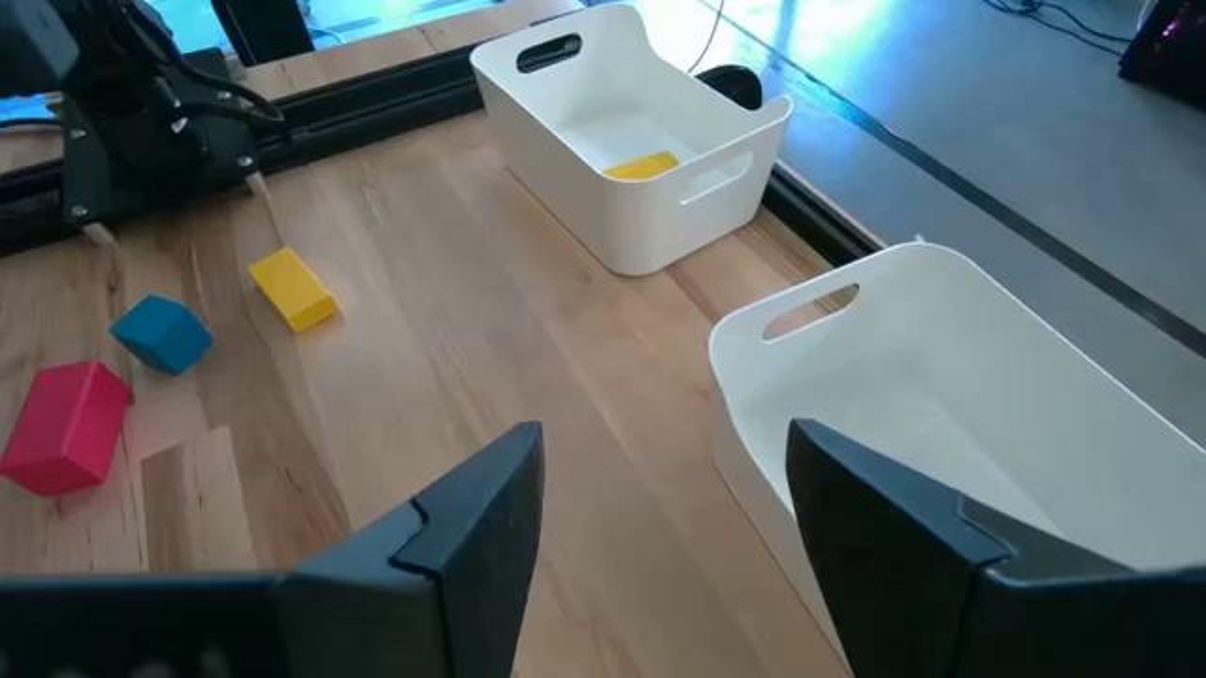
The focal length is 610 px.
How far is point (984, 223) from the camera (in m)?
1.71
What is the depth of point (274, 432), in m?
0.33
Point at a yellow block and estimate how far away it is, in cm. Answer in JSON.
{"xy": [287, 281], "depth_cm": 38.0}
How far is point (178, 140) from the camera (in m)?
0.43
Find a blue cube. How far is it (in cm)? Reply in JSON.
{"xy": [157, 330], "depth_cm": 33.8}
